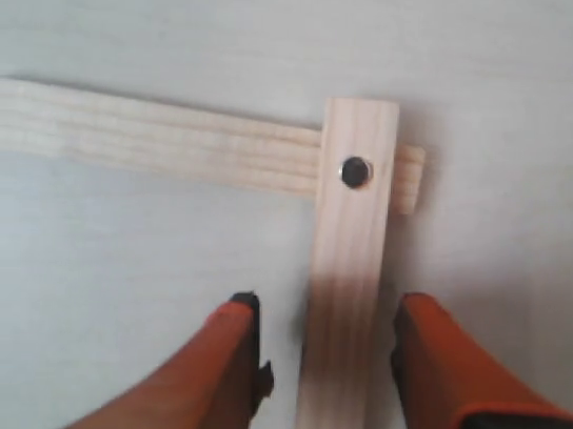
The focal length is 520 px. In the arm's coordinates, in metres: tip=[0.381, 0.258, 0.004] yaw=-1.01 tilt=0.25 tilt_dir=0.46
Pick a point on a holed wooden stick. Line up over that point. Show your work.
Holed wooden stick: at (353, 268)
Where the gripper would land: (333, 327)
Offset right in the image: about 0.005 m
Offset up in the image: about 0.013 m
Image right, in the arm's axes = (cos(yaw), sin(yaw)) = (cos(-1.01), sin(-1.01)) = (0.532, -0.847)
Image up, in the arm's axes = (-sin(yaw), cos(yaw)) = (0.847, 0.532)
Move = offset right * image right + offset up * image up = 0.005 * (0.532, -0.847) + 0.013 * (0.847, 0.532) = (0.014, 0.003) m
Target = tip + move = (0.381, 0.258) + (0.014, 0.003) = (0.395, 0.261) m
Length of the move = sqrt(0.014^2 + 0.003^2) = 0.014 m
Already lined up (within 0.02 m)? 0.014 < 0.02, so yes
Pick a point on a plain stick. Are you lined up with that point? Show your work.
Plain stick: at (159, 142)
Where the gripper would land: (333, 327)
Offset right in the image: about -0.041 m
Offset up in the image: about 0.042 m
Image right, in the arm's axes = (cos(yaw), sin(yaw)) = (cos(-1.01), sin(-1.01)) = (0.532, -0.847)
Image up, in the arm's axes = (-sin(yaw), cos(yaw)) = (0.847, 0.532)
Move = offset right * image right + offset up * image up = -0.041 * (0.532, -0.847) + 0.042 * (0.847, 0.532) = (0.014, 0.057) m
Target = tip + move = (0.381, 0.258) + (0.014, 0.057) = (0.395, 0.315) m
Length of the move = sqrt(0.014^2 + 0.057^2) = 0.059 m
Lined up (within 0.02 m)? 0.059 >= 0.02, so no
